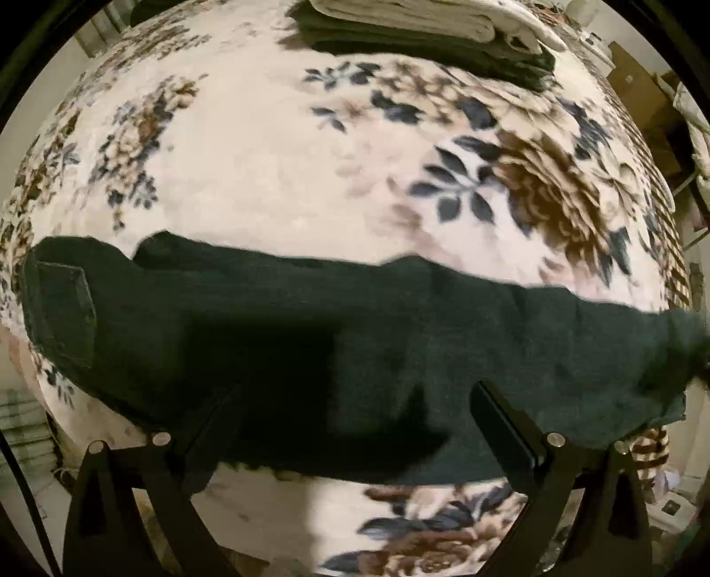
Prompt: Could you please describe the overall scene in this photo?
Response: A pair of dark trousers or jeans lies lengthwise across a cream surface covered in a floral pattern with brown flowers and dark leaves. A stack of fabric sits near the top edge, and black gripper parts reach in from the bottom. Some household clutter is visible around the edges.

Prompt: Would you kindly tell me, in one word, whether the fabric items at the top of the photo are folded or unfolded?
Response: Folded

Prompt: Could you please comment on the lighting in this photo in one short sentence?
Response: The lighting is fairly dim and warm, with shadows falling across the dark fabric in the middle.

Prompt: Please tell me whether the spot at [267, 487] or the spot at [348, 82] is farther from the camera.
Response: The spot at [348, 82]

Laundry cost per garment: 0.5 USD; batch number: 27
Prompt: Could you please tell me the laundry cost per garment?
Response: 0.5 USD per garment

